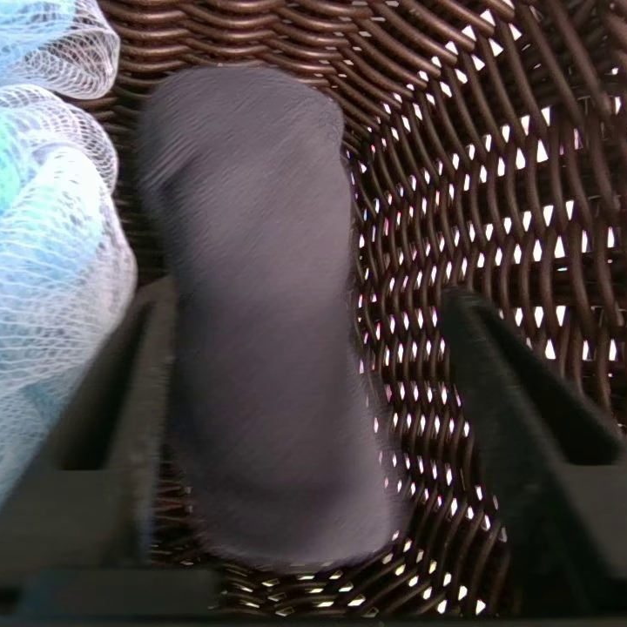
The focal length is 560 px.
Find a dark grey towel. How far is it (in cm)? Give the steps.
Position in the image: (311, 445)
Opposite edges: (225, 68), (300, 568)
Size in pixels = √((300 - 225)² + (568 - 68)²) = 506 px
Physical size ≈ 12.7 cm
Distance from the camera = focal length · physical size / size in pixels = 560 · 12.7 / 506 = 14.1 cm
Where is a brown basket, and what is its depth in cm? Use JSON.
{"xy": [512, 98], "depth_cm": 14.0}
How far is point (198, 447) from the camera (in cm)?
13.6
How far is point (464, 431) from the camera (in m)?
0.154
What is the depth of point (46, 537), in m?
0.071
